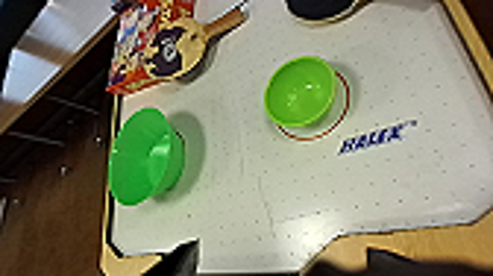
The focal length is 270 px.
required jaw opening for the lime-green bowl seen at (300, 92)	10.3 centimeters
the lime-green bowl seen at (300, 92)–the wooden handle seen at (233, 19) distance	25.0 centimeters
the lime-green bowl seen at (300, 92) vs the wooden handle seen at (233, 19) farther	the wooden handle
